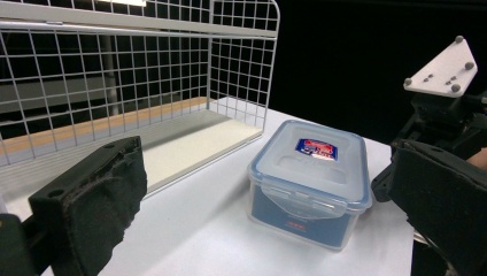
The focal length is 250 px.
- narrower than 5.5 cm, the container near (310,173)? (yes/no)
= No.
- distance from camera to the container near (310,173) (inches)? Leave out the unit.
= 10.7
